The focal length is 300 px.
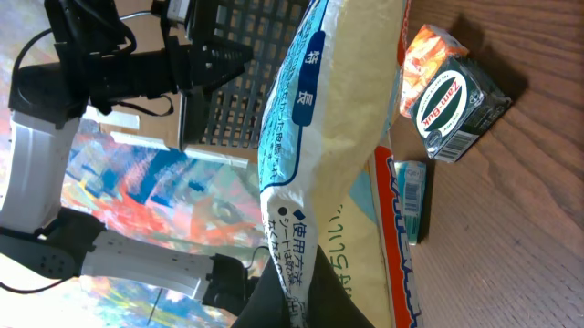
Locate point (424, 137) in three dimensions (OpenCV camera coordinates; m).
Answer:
(0.114, -0.021, 0.248)

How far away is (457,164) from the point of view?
238mm

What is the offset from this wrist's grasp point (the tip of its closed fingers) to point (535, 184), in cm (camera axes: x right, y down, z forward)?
(14.7, -2.2, 8.0)

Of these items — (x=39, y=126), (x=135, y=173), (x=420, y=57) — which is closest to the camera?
(x=420, y=57)

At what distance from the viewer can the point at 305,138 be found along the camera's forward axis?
0.07m

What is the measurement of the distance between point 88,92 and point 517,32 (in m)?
0.46

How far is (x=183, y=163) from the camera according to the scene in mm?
1074

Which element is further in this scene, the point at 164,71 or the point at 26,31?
the point at 26,31

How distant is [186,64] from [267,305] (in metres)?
0.37

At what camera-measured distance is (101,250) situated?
0.47m

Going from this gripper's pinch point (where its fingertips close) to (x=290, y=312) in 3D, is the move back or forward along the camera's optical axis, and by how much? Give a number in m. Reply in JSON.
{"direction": "back", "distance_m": 0.029}

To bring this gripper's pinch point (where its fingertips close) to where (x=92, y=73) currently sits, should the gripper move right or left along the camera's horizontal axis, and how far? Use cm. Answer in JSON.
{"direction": "left", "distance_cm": 24.7}

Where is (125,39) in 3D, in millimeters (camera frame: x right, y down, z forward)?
(-212, -159, 380)

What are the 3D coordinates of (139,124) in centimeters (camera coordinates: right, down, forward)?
(-50.0, -12.8, 98.1)

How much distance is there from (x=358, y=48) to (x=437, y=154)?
0.616 feet

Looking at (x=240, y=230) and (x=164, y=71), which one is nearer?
(x=164, y=71)

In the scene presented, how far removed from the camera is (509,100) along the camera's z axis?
0.20m

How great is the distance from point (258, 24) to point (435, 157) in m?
0.38

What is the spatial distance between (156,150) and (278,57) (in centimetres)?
70.1

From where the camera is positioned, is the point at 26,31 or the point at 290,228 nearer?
the point at 290,228

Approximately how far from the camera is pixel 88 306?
4.308 ft

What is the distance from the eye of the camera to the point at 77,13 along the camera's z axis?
33.9 centimetres

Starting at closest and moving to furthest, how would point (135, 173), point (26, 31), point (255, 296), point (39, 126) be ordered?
point (255, 296) → point (39, 126) → point (26, 31) → point (135, 173)

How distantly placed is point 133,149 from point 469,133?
1066 millimetres

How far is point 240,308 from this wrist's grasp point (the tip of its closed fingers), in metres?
0.48

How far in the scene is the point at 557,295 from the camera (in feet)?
0.50

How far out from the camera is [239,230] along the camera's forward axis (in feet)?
4.06
